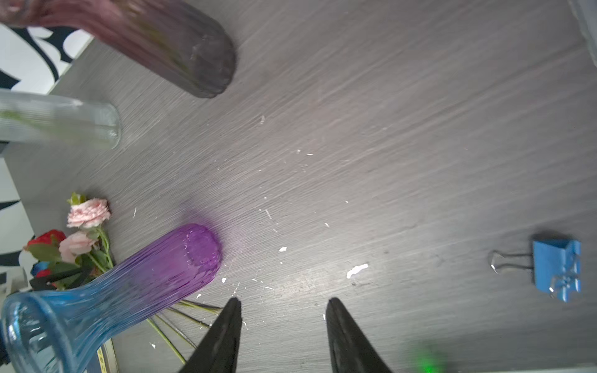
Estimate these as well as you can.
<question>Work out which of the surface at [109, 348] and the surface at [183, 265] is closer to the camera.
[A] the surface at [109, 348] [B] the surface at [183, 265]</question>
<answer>[B]</answer>
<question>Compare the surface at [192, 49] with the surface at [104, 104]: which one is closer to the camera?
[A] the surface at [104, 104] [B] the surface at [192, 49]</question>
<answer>[B]</answer>
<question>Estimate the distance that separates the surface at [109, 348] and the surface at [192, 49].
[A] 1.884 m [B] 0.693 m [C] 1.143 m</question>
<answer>[B]</answer>
